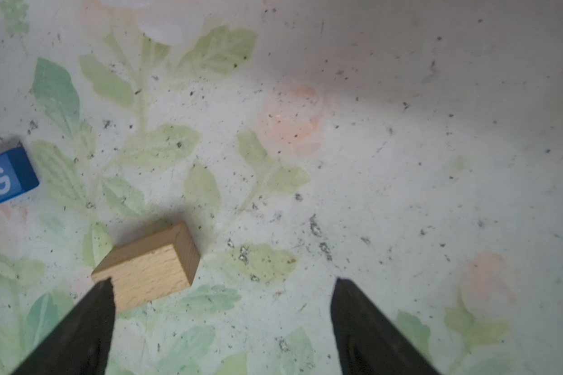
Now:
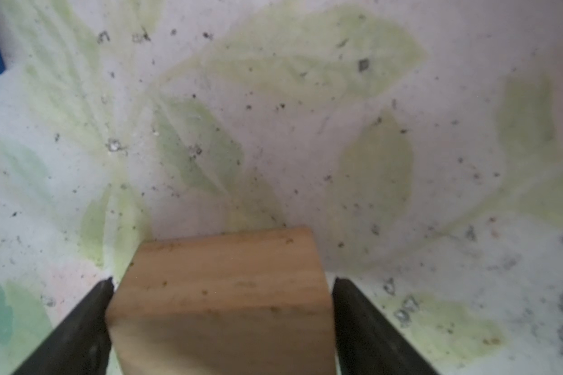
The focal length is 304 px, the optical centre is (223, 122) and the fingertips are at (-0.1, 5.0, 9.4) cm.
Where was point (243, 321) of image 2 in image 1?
[143, 262]
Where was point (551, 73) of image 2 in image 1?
[253, 129]
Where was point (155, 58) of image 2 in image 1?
[97, 163]
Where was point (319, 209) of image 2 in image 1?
[184, 212]
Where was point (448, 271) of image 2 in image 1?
[253, 228]
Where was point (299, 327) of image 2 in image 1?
[164, 259]
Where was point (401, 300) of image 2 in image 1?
[239, 249]
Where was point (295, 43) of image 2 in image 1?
[150, 143]
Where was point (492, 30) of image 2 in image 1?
[222, 119]
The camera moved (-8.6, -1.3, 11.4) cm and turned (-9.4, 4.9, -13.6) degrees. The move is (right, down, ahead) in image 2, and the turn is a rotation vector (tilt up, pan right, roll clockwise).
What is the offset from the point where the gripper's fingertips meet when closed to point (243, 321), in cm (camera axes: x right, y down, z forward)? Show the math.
Match in image 1: (143, 262)
Lens distortion: small
Without the rotation = (143, 262) rotated by (9.4, -4.9, 13.6) degrees = (95, 184)
Shift in x = 95 − 243 = -148 px
Pixels from centre = 95 − 223 = -128 px
Depth = (focal length × move right − pixels from centre × move ahead) / shift = (304 × (-8.6) − (-128) × 11.4) / (-148) = (-2614.4 − (-1459.2)) / (-148) = -1155.2 / (-148) = 7.8 cm
Right of the camera ≈ 0.5 cm
Down from the camera ≈ 4.7 cm
Offset = (right, down, depth) − fingertips = (0.5, 4.7, 7.8) − (-0.1, 5.0, 9.4) = (0.6, -0.3, -1.6) cm
Between the fingers? maybe
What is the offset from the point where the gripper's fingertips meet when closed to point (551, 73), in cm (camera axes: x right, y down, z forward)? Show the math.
Match in image 1: (253, 129)
Lens distortion: small
Without the rotation = (253, 129) rotated by (9.4, -4.9, 13.6) degrees = (231, 83)
Shift in x = 231 − 551 = -320 px
Pixels from centre = 231 − 223 = 8 px
Depth = (focal length × move right − pixels from centre × move ahead) / shift = (304 × (-8.6) − 8 × 11.4) / (-320) = (-2614.4 − 91.2) / (-320) = -2705.6 / (-320) = 8.5 cm
Right of the camera = (x − centre x) × depth / focal length = (551 − 223) × 8.5 / 304 = 9.2 cm
Down from the camera = (y − centre y) × depth / focal length = (73 − 122) × 8.5 / 304 = -1.4 cm
Offset = (right, down, depth) − fingertips = (9.2, -1.4, 8.5) − (-0.1, 5.0, 9.4) = (9.3, -6.4, -0.9) cm
Between the fingers? no
